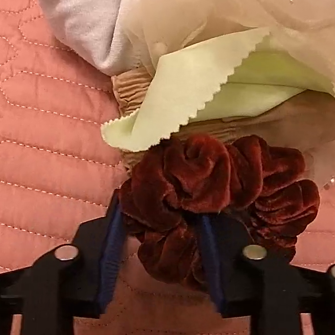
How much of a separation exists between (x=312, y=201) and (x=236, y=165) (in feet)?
0.120

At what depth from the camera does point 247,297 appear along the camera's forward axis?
0.070m

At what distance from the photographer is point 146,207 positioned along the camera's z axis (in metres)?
0.101

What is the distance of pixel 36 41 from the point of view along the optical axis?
5.21 inches

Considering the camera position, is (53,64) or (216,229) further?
(53,64)

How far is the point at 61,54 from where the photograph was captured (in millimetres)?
135

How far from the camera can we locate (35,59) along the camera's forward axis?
0.427ft

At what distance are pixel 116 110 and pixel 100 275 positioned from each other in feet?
0.272

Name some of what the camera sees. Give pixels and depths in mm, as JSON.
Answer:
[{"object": "white sock", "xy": [89, 11], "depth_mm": 108}, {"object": "tan scrunchie", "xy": [304, 116], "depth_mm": 109}, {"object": "dark red velvet scrunchie", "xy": [218, 188], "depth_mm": 98}, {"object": "light green cloth", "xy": [204, 92], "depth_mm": 88}]

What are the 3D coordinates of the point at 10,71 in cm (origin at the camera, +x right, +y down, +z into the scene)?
(-7.7, -4.4, 12.4)

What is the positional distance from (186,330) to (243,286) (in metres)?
0.061

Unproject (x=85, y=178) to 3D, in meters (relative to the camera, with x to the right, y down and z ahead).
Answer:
(-0.035, 0.005, 0.124)

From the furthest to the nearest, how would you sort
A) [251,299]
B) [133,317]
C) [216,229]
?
[133,317] > [216,229] > [251,299]

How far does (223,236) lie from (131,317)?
5.8cm

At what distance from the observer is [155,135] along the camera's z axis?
3.63 inches

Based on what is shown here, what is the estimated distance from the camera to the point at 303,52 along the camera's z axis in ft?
0.269

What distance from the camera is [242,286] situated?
7.4 cm

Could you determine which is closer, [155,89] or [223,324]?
[155,89]
